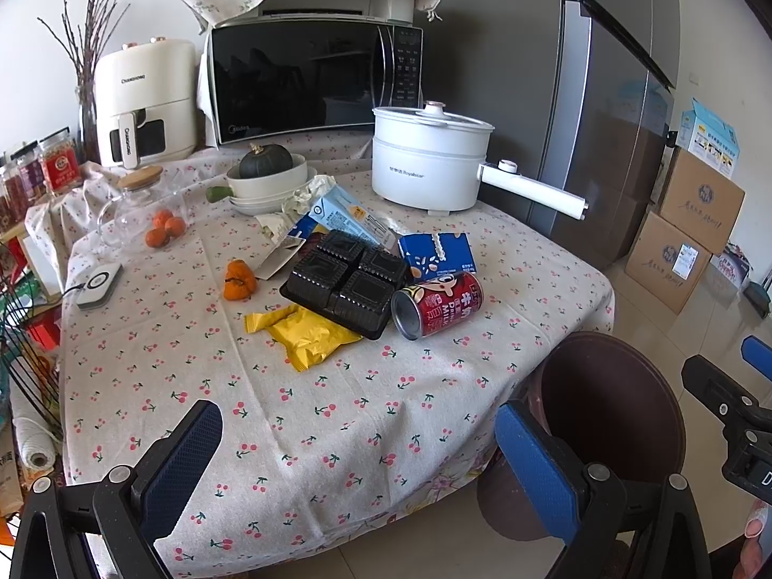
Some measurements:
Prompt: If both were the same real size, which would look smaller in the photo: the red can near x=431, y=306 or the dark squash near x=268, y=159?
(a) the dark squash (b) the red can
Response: a

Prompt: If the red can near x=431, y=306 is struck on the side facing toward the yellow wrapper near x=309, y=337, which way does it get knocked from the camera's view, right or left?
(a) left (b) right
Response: b

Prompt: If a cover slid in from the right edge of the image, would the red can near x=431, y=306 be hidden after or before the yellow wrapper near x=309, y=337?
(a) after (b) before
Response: b

